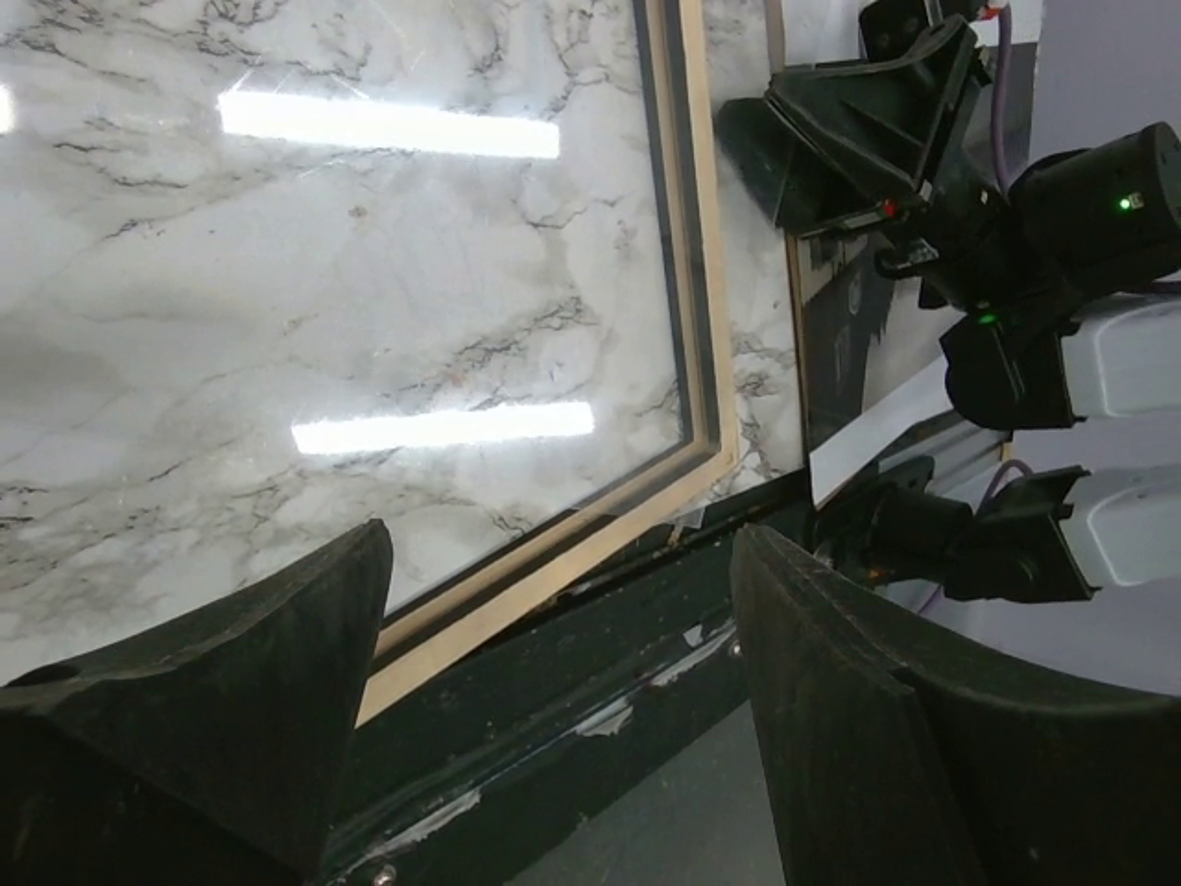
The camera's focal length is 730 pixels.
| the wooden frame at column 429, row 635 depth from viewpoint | 26.8cm |
